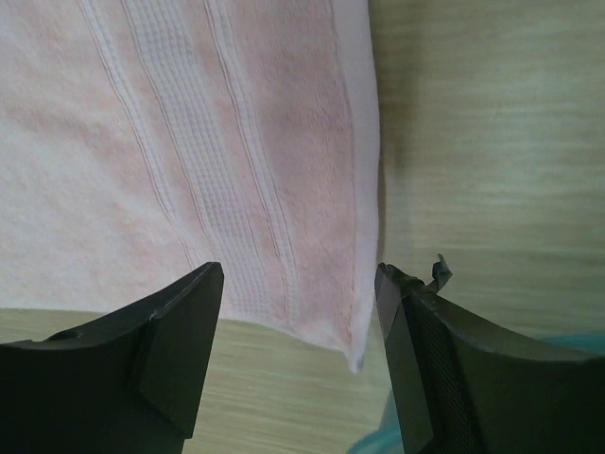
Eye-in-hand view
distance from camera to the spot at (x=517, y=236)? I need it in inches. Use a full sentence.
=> Along the camera's viewing axis, the spot at (x=517, y=236) is 7.3 in out.
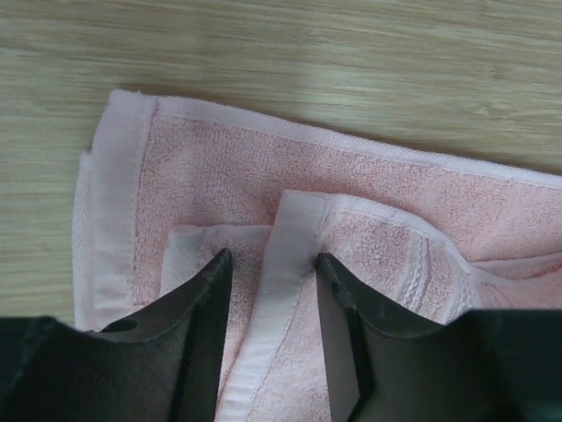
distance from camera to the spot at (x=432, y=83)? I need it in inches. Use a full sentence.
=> Along the camera's viewing axis, the spot at (x=432, y=83) is 5.8 in out.
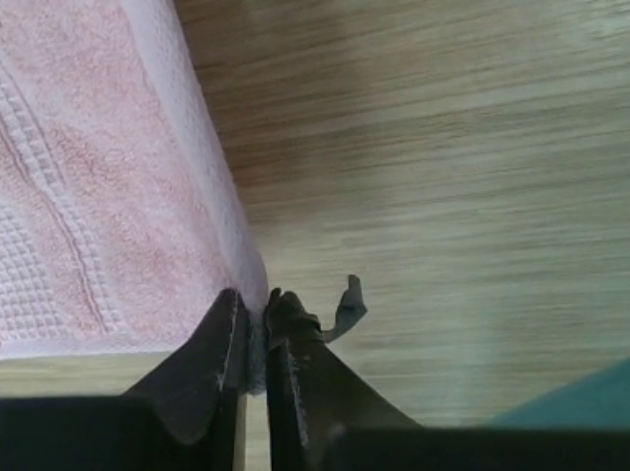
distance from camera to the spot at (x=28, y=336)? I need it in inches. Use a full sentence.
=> Along the camera's viewing axis, the spot at (x=28, y=336) is 7.9 in out.
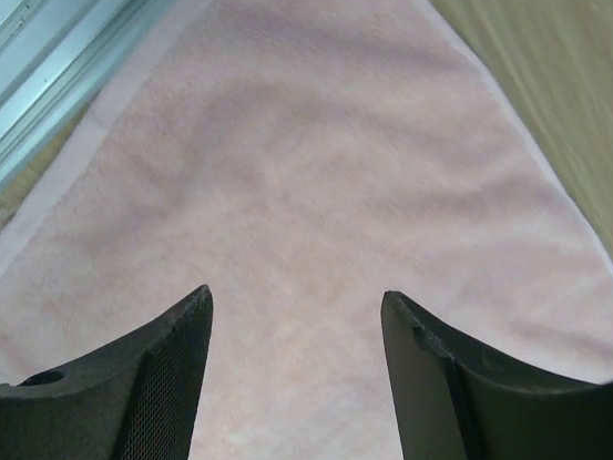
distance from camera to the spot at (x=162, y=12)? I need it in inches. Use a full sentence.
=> Along the camera's viewing axis, the spot at (x=162, y=12) is 8.5 in out.
